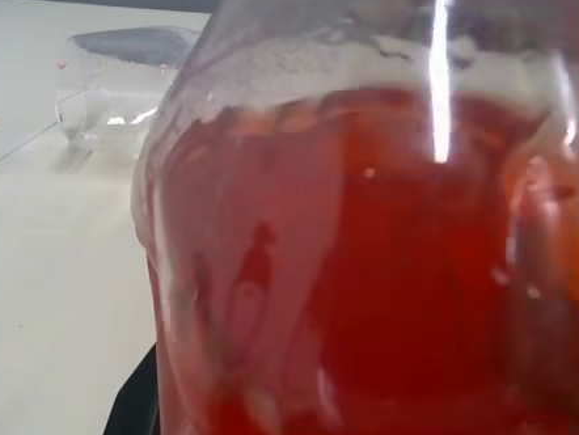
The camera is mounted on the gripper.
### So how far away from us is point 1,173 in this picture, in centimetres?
Point 1,173 lies at roughly 28.1 centimetres from the camera.

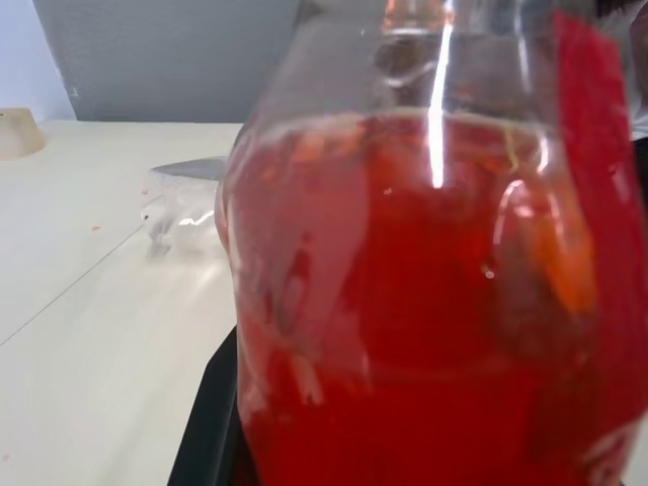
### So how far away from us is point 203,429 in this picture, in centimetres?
Point 203,429 lies at roughly 6.2 centimetres from the camera.

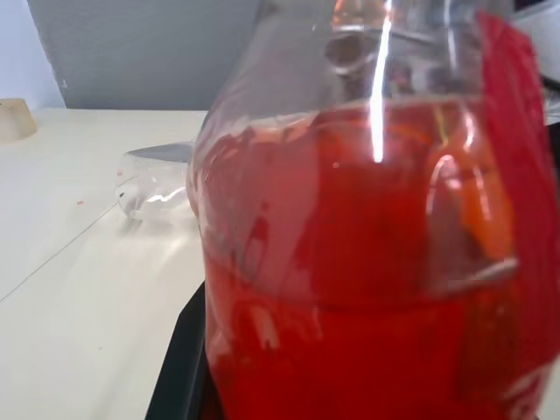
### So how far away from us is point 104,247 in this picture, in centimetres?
Point 104,247 lies at roughly 27.6 centimetres from the camera.

